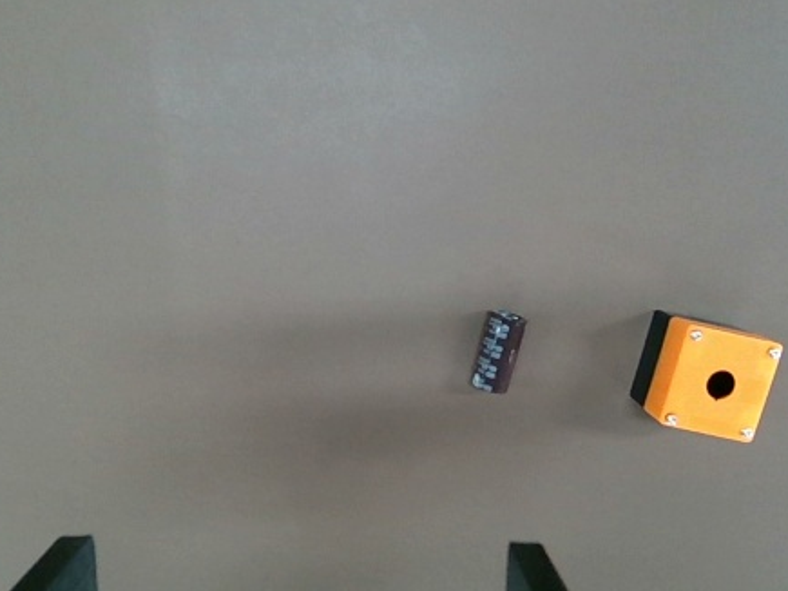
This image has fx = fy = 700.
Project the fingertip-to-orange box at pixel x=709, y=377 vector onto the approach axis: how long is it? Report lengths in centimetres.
34.3
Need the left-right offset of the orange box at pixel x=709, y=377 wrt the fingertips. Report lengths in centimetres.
27.4 to the right
